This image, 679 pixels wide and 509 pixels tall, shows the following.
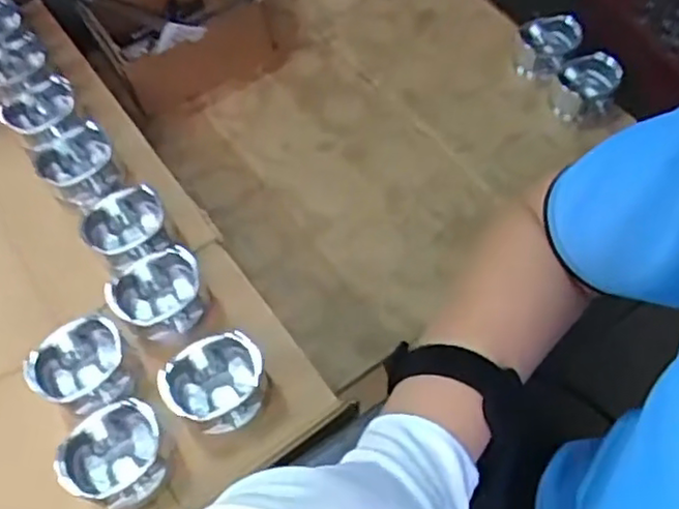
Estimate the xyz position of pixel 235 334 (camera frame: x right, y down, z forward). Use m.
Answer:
(-0.082, 0.063, 0.534)

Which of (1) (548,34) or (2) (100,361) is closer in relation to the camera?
(2) (100,361)

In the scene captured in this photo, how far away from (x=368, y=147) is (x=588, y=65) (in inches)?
10.69

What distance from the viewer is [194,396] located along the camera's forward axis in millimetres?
543

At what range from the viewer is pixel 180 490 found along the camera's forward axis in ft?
1.711

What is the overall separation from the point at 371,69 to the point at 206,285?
1.331 ft

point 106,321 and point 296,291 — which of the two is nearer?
point 106,321

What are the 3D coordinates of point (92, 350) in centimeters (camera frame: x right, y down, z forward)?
(-20.3, 7.9, 55.5)

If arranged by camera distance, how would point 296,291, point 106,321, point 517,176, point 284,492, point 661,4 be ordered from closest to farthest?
point 284,492, point 106,321, point 296,291, point 517,176, point 661,4

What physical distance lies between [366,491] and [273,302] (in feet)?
1.534

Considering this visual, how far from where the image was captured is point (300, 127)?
83.3 centimetres

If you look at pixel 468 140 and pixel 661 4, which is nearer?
pixel 468 140

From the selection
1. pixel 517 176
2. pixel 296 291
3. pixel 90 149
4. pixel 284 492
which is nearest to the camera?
pixel 284 492

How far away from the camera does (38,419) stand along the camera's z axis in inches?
21.63

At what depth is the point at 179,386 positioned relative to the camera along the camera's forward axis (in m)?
0.541

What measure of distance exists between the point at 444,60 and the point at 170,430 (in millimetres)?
570

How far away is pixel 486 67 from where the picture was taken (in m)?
0.873

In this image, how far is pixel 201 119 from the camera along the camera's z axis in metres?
0.864

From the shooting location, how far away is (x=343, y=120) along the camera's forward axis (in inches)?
33.19

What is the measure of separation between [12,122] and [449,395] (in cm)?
55.8

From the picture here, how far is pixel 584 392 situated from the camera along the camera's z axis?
0.540m

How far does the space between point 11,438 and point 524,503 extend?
40.9cm

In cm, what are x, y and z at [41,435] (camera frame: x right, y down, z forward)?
(-24.2, 14.7, 54.8)
